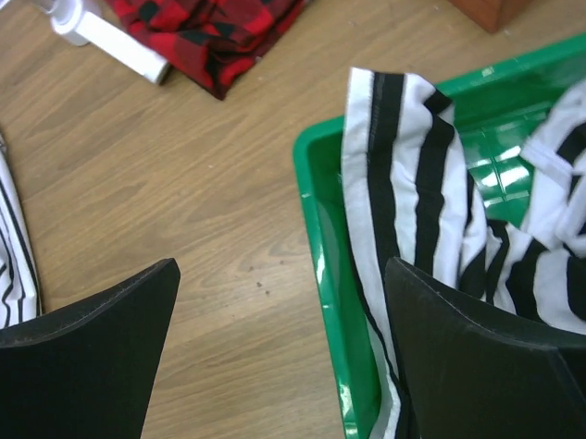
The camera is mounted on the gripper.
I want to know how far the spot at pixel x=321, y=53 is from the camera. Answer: Approximately 329 millimetres.
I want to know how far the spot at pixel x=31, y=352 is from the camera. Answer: Approximately 68 millimetres.
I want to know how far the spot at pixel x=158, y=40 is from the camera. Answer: Approximately 356 millimetres.
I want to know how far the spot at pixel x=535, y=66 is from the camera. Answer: Approximately 210 millimetres.
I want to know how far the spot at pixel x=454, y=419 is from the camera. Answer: Approximately 86 millimetres.
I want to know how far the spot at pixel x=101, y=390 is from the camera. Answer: Approximately 91 millimetres.
